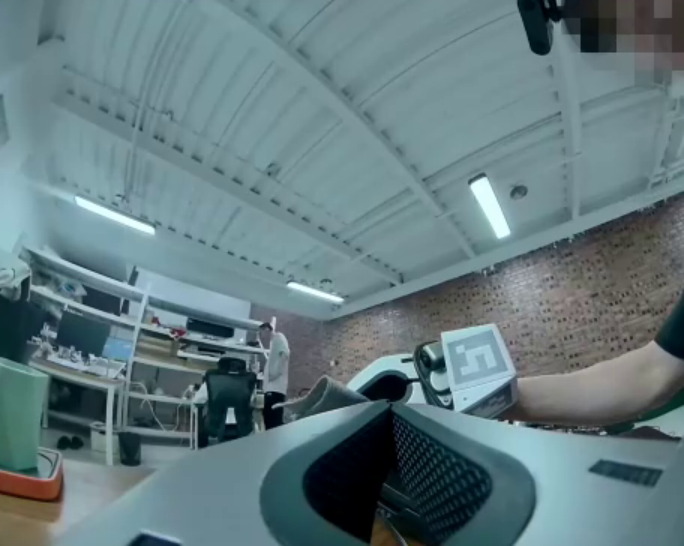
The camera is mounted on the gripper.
How far into the scene is the cloth at (309, 398), counting from the camera?
0.21 meters
What is the distance between the camera and point (306, 377)?
5.30 meters
What depth does the camera see point (570, 254) at?
2.25 meters
I need to know which of point (261, 164) and point (438, 254) is farther from the camera.
Point (438, 254)
Figure out the depth difference between point (324, 308) and the closer point (278, 258)
1.42 meters
how far apart point (303, 374) and the cloth at (309, 398)
5.76 meters
